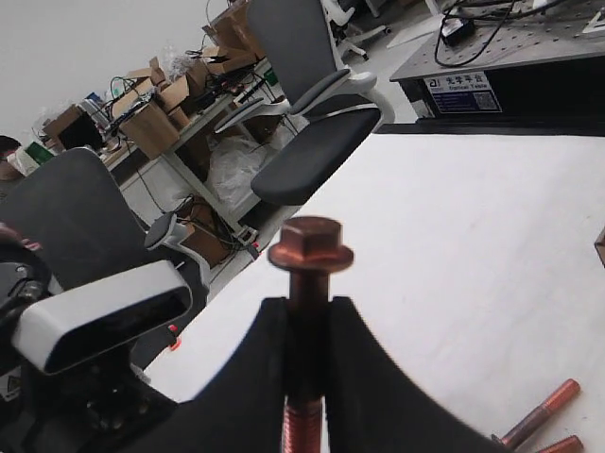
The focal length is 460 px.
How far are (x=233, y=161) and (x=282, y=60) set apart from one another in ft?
2.969

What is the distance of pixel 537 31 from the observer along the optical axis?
0.560m

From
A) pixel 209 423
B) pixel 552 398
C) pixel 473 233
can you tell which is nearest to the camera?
pixel 209 423

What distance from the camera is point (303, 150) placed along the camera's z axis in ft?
5.513

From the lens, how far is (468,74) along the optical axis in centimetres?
61.4

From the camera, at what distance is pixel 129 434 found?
180 mm

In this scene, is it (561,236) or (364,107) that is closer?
(561,236)

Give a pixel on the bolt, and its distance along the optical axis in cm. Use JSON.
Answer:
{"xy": [309, 274], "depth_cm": 10.0}

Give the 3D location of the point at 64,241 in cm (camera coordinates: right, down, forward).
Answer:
(-73.7, 11.0, 142.0)

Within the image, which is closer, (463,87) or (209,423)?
(209,423)

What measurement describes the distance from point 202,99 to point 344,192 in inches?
66.88

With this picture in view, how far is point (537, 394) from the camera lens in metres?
0.308

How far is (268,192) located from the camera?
5.232 ft

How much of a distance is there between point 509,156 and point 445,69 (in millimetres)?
194

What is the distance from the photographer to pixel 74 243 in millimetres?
1425

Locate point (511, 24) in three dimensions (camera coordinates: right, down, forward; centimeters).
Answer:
(26.9, -23.8, 61.5)

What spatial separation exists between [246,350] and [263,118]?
2.531 meters

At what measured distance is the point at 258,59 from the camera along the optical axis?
2.220 m
